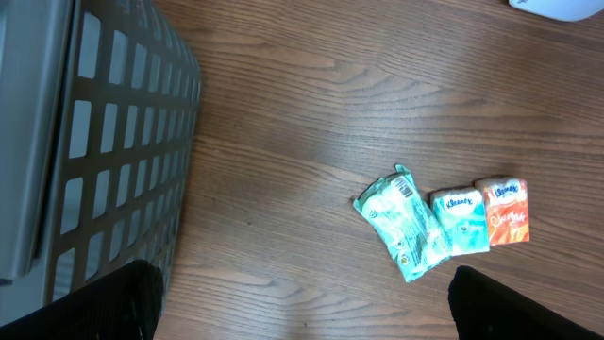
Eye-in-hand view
Question: Quick check: fingertips to the grey lattice basket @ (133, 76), along the approach axis, how far? [cm] Number only.
Answer: 10.9

Question: so is the teal foil packet @ (391, 206) left of the tool tip or what
(Y/N)
Answer: N.

Question: To have my jaws aim straight at the grey lattice basket, which way in my camera view: up or down?
Answer: up

Question: How far do I shift left or right to line up with the grey lattice basket? [cm]
Answer: left 9.7

Question: please estimate depth for the teal foil packet @ (391, 206)
[cm] Number only.
Answer: 35.7

